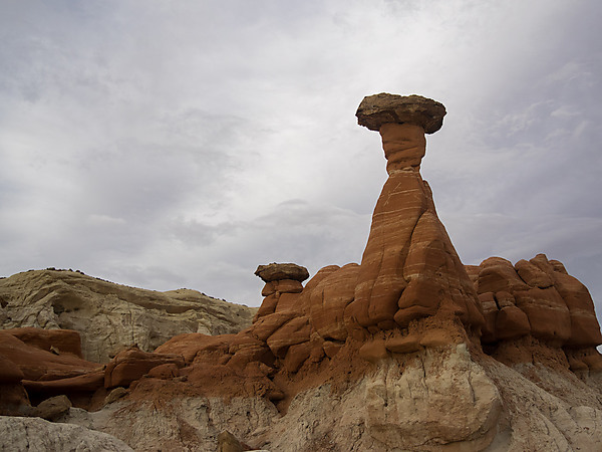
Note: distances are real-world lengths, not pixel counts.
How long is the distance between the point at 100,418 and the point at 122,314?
20.7m

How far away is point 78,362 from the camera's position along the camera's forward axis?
26.9 meters

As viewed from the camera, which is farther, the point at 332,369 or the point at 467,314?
the point at 332,369

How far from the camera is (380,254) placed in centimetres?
2153

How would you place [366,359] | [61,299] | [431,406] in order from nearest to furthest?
[431,406]
[366,359]
[61,299]

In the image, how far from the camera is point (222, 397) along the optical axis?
24.3 m

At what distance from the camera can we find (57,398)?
2092 centimetres

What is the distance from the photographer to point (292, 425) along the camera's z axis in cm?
2219

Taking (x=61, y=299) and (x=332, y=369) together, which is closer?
(x=332, y=369)

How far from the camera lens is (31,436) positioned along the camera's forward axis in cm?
1309

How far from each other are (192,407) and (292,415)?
4.23m

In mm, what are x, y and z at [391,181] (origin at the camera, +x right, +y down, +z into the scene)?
(3816, -1877, 23312)

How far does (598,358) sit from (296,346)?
14.2 metres

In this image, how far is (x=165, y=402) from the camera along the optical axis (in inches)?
908

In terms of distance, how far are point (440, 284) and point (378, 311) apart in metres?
2.44

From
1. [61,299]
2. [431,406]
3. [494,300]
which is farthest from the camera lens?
[61,299]

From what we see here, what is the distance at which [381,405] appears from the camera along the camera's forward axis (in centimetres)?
1864

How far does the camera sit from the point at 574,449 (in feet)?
56.5

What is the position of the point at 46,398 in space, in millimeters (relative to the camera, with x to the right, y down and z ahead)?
(-10339, 6995, 22547)

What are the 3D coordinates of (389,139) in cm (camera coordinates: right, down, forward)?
(391, -382, 2444)

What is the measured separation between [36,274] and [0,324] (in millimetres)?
5671

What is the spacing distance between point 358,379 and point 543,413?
6.76 meters
